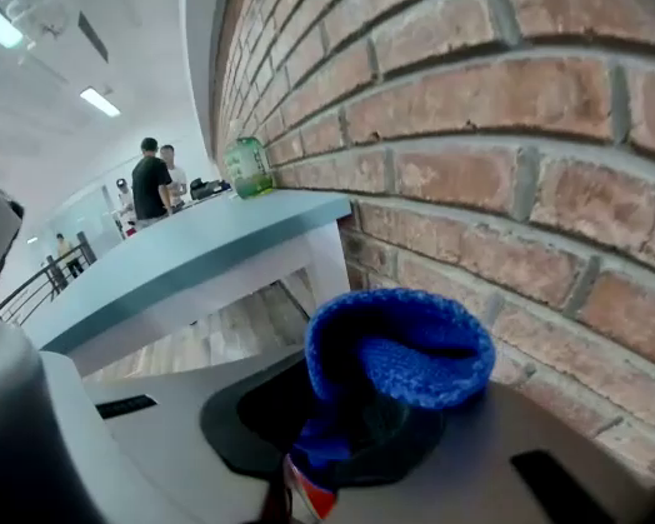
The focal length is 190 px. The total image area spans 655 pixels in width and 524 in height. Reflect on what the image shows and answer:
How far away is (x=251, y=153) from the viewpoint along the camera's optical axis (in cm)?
40.6

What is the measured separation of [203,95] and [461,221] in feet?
4.930

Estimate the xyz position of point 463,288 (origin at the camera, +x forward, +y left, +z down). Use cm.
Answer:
(16.1, -13.1, 2.7)

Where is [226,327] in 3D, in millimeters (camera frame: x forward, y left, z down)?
(1173, 682, 450)

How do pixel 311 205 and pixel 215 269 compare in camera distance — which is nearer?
pixel 215 269

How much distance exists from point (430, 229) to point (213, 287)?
9.26 inches

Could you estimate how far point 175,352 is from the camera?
3.419 ft

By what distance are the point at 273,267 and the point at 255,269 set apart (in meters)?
0.022

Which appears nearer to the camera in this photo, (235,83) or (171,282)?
(171,282)

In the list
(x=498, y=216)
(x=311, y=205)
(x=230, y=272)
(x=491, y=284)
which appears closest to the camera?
(x=498, y=216)

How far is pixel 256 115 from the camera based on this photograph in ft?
1.362

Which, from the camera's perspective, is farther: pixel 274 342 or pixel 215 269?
pixel 274 342

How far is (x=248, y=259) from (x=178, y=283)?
0.255 ft

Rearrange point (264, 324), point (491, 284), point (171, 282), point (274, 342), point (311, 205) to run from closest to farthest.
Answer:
point (491, 284) < point (171, 282) < point (311, 205) < point (274, 342) < point (264, 324)

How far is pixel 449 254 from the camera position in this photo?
161mm

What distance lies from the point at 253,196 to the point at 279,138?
0.537 feet

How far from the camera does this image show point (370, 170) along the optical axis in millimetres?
200

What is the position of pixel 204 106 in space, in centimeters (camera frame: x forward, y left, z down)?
(96.4, 88.9, -110.4)

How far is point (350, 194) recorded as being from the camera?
0.820 ft

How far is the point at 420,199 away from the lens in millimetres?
163

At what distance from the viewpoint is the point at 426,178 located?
0.148m

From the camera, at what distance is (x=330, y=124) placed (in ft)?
0.704

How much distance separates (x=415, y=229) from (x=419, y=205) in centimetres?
2.6
